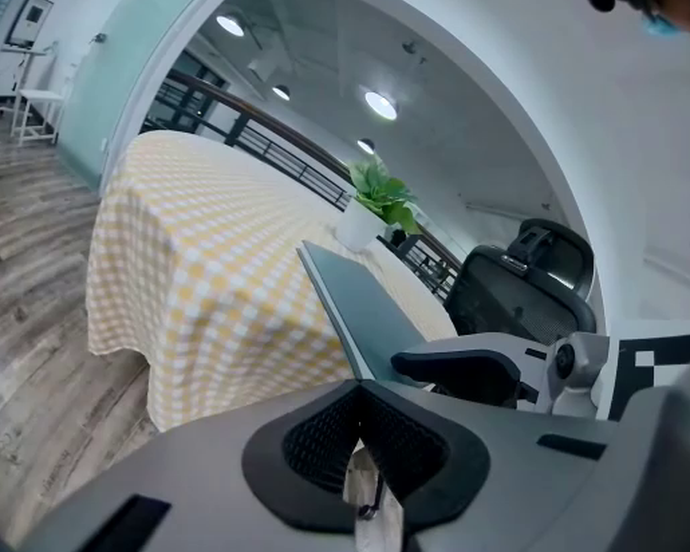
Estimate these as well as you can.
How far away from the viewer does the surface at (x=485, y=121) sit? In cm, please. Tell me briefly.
I'd say 213.8 cm.

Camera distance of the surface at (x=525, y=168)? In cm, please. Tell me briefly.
Roughly 223.4 cm from the viewpoint.

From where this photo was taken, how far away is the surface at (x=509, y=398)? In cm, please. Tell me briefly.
8.6 cm, roughly.

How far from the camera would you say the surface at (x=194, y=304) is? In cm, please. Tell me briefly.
Approximately 13.6 cm.

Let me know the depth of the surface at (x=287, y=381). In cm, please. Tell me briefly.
Looks like 20.5 cm.

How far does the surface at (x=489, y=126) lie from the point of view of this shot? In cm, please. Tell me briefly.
About 216.9 cm from the camera.

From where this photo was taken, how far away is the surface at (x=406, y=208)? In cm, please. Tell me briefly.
Depth: 40.8 cm.

